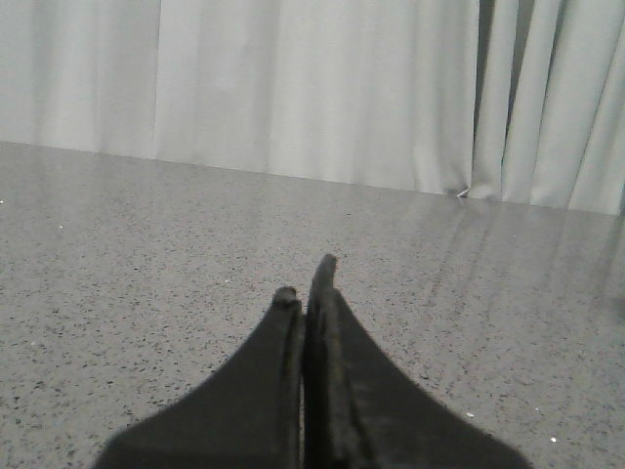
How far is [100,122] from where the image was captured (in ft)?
2.453

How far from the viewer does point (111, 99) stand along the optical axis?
0.736m

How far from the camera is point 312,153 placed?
2.564 ft

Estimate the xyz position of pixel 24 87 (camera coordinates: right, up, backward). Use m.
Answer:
(-0.436, 0.189, -0.730)

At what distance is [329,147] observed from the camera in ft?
2.558

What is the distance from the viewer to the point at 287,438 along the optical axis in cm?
6.3

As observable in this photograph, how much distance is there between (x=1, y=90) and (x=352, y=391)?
842mm

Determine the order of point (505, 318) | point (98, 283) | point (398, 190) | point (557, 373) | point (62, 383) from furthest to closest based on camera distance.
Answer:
point (398, 190) → point (505, 318) → point (98, 283) → point (557, 373) → point (62, 383)

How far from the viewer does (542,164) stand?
0.807 m

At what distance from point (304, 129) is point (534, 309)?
461mm

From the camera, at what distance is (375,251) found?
1.656 ft

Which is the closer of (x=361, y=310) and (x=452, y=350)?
(x=452, y=350)

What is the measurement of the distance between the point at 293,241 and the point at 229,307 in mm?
161

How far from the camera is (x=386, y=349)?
0.325 meters

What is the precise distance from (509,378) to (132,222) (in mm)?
379

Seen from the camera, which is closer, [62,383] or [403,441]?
[403,441]

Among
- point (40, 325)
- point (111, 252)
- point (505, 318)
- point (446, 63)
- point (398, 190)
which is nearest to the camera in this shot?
point (40, 325)

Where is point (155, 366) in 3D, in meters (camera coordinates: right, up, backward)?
(-0.090, -0.088, -0.276)

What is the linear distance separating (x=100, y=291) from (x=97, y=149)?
18.74 inches

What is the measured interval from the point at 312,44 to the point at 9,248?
0.500 m

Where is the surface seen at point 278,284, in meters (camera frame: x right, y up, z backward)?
(-0.029, -0.060, -0.398)

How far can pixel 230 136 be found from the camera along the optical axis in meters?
0.763
